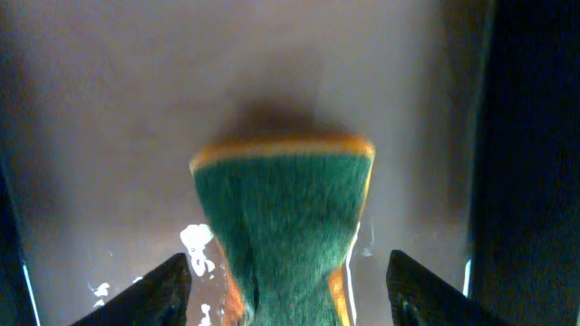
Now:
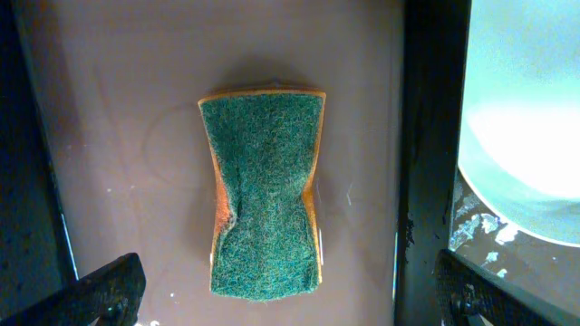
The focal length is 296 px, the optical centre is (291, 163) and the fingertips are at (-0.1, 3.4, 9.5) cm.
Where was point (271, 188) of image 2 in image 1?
[296, 289]
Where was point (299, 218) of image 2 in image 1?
[327, 315]
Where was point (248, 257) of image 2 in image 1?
out of view
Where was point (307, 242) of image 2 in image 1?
out of view
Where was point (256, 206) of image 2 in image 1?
[276, 308]
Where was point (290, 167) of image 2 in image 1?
[321, 256]
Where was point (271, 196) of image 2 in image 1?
[295, 299]
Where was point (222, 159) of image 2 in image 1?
[228, 243]
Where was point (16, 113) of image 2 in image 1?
out of view
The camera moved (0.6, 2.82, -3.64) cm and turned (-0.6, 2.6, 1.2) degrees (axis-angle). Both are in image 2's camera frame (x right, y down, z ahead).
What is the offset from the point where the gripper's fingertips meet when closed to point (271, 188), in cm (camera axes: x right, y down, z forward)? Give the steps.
In image 1: (296, 289)
Lens distortion: small
With the camera's turn undone = (296, 289) rotated by (0.6, -2.6, -1.2) degrees = (285, 285)
Disparity in y = 285 - 188 = 97 px
Pixels from centre = 285 - 163 = 122 px
Depth = (focal length * move down - pixels from centre * move ahead) / disparity = (296 * 2.82 - 122 * (-3.64)) / 97 = (834.72 - (-444.08)) / 97 = 1278.8 / 97 = 13.2 cm
Right of the camera = (x - centre x) * depth / focal length = (271 - 291) * 13.2 / 296 = -0.9 cm
Down from the camera = (y - centre y) * depth / focal length = (188 - 163) * 13.2 / 296 = 1.1 cm
From the fingertips = (right, down, depth) - fingertips = (-0.9, 1.1, 13.2) - (-0.1, 3.4, 9.5) = (-0.8, -2.3, 3.7) cm
Between the fingers? no
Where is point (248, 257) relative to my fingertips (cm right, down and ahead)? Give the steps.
In image 1: out of view, so can't triangulate
Depth: about 13.1 cm
Right of the camera = (x - centre x) * depth / focal length = (248 - 291) * 13.1 / 296 = -1.9 cm
Down from the camera = (y - centre y) * depth / focal length = (257 - 163) * 13.1 / 296 = 4.2 cm
From the fingertips = (right, down, depth) - fingertips = (-1.9, 4.2, 13.1) - (-0.1, 3.4, 9.5) = (-1.8, 0.8, 3.6) cm
Between the fingers? no
